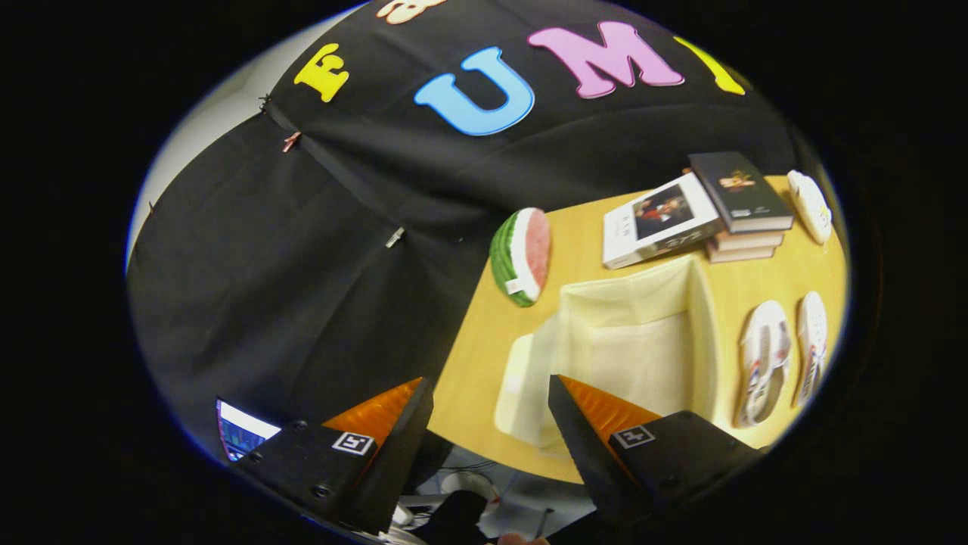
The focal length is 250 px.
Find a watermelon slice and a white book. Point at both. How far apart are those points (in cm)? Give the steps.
Watermelon slice: pixel (520, 256), depth ≈ 57.5 cm
White book: pixel (658, 219), depth ≈ 40.5 cm
Gap in the image plane ≈ 27.9 cm
Depth gap = 57.5 - 40.5 = 17.0 cm
Straight-line distance = sqrt(gap in the image plane^2 + depth gap^2) = sqrt(27.9^2 + 17.0^2) = 32.7 cm
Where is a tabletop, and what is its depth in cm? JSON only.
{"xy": [484, 341], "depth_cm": 63.5}
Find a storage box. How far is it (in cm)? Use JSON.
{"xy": [643, 333], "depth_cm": 36.8}
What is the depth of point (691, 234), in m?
0.329
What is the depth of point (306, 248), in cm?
72.2
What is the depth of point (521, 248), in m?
0.581
